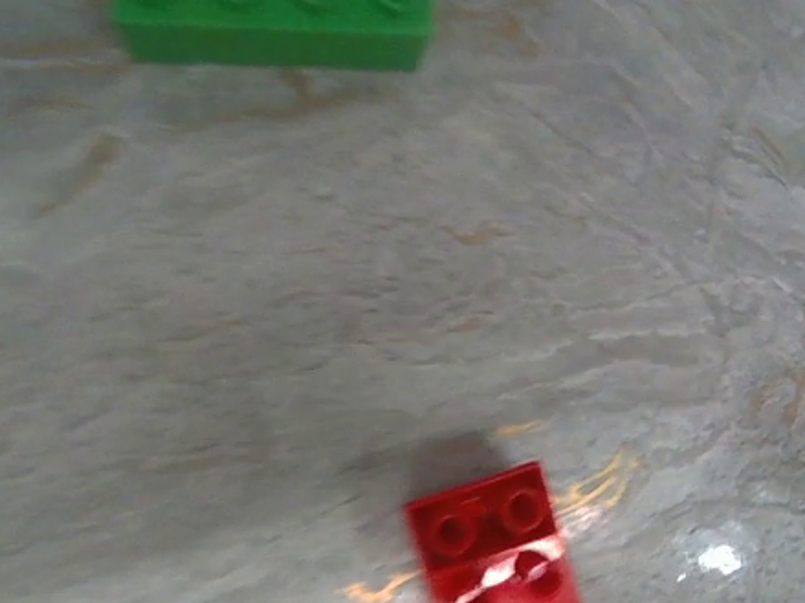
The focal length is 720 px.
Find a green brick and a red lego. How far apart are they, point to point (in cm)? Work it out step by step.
Green brick: at (253, 15), depth: about 14.1 cm
Red lego: at (490, 547), depth: about 15.7 cm
Difference in the image plane: about 11.9 cm
Depth difference = 15.7 - 14.1 = 1.6 cm
Total distance = sqrt(difference in the image plane^2 + depth difference^2) = sqrt(11.9^2 + 1.6^2) = 12.0 cm
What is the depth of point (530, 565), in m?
0.158
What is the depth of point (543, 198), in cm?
17.1
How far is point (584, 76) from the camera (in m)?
0.170
